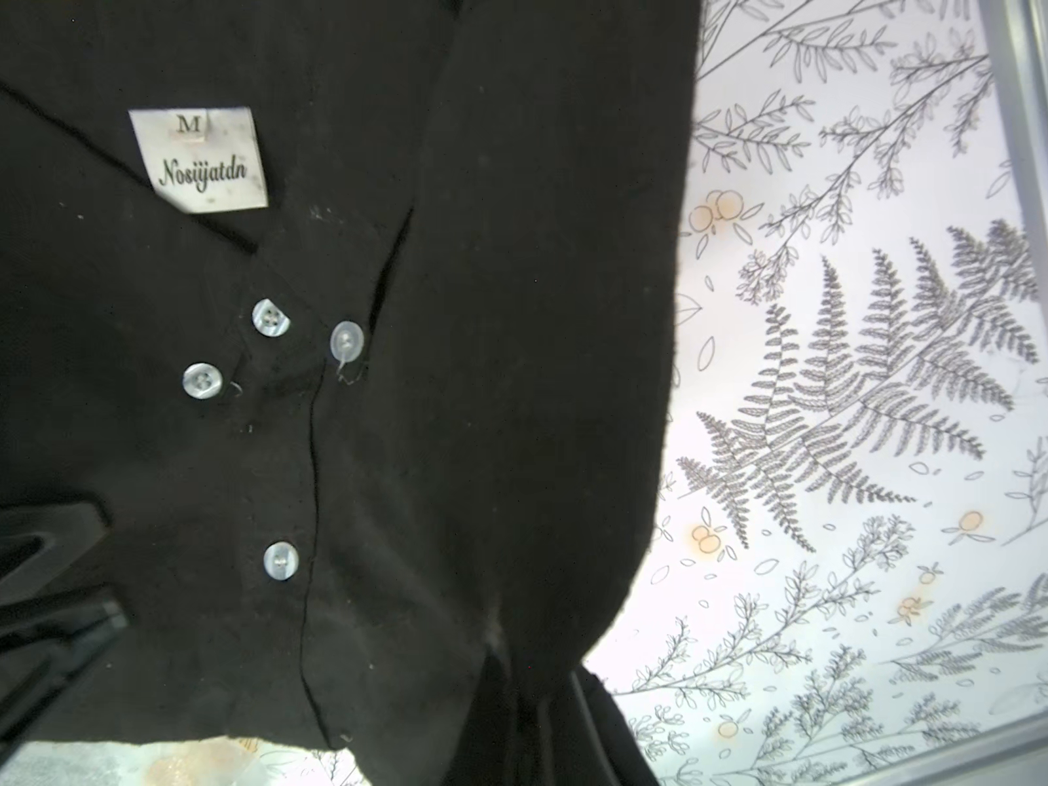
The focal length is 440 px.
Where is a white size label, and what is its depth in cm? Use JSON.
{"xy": [200, 149], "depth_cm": 12.9}
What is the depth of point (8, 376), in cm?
14.6
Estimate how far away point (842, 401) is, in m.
0.173
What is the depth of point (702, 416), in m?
0.176
